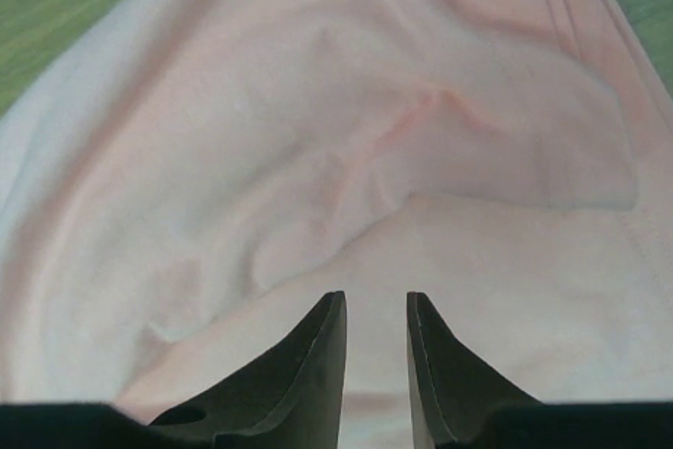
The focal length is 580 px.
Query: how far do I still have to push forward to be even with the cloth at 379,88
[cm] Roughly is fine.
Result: 7
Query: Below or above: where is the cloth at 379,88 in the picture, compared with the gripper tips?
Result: above
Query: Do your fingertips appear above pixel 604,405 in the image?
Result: yes
